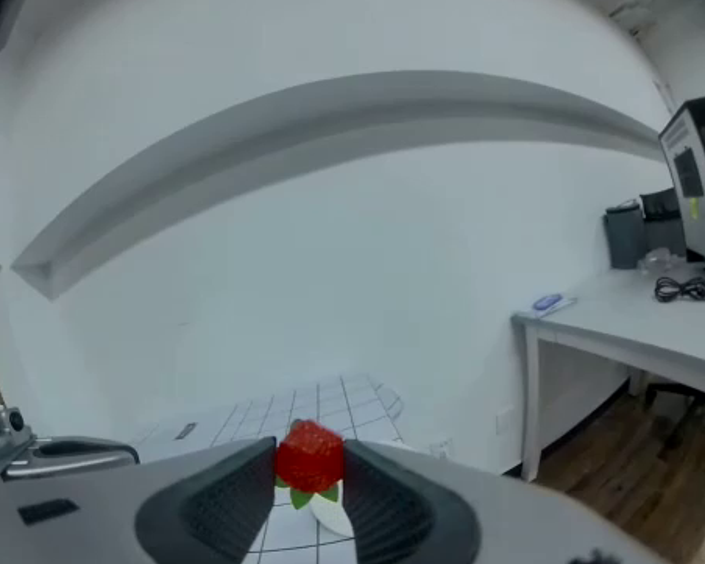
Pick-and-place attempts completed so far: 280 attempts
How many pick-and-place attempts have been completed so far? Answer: So far, 280 attempts have been completed.
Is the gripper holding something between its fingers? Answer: Yes, it is.
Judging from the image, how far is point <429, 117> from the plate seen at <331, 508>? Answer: 37.8 in.
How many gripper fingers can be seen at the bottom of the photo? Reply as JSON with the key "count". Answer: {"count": 2}
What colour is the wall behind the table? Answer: The wall is white.
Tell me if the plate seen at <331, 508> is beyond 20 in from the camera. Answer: No.
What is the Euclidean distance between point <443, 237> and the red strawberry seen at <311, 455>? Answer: 27.1 in.
